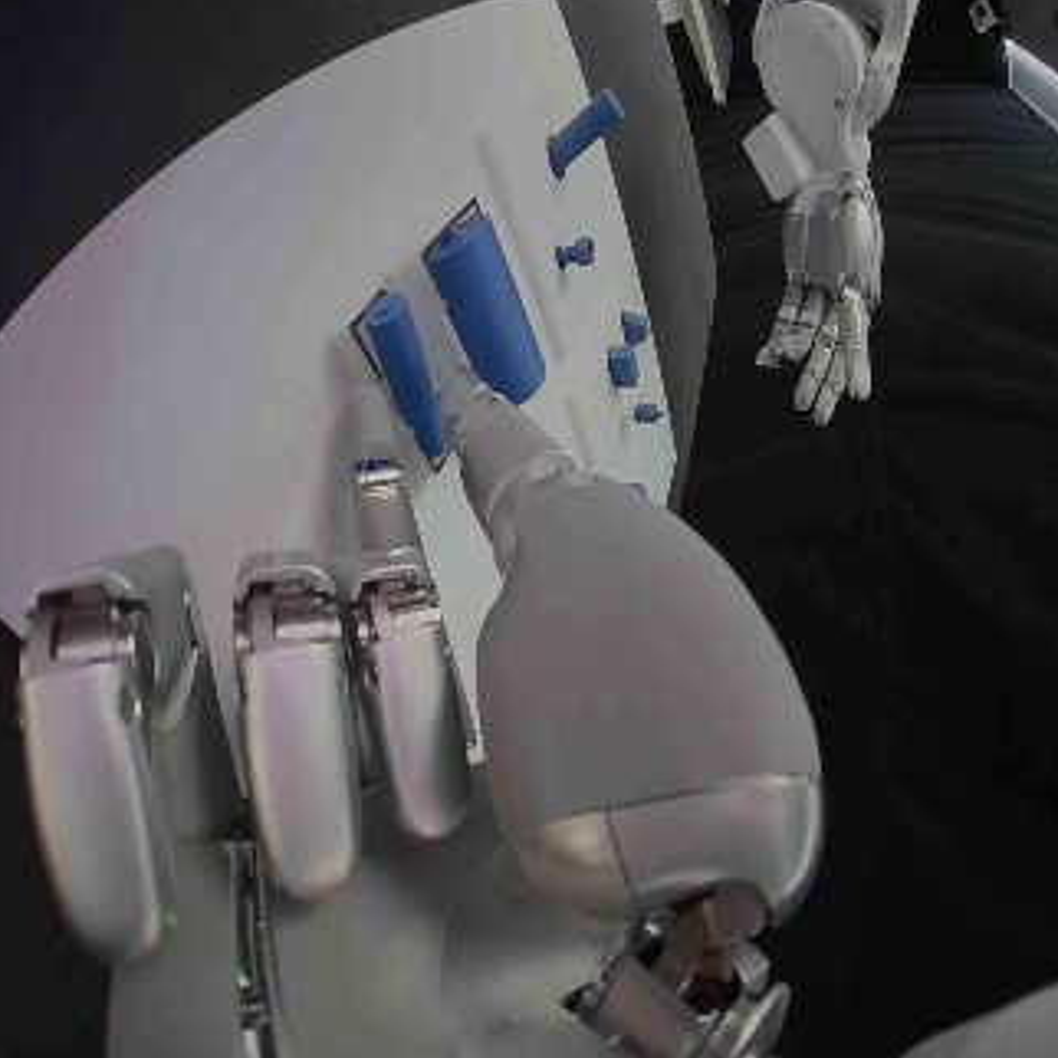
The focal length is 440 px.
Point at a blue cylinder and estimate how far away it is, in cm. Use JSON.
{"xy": [468, 264], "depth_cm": 14.6}
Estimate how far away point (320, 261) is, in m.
0.130
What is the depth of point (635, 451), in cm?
35.3
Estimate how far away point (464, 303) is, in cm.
15.1
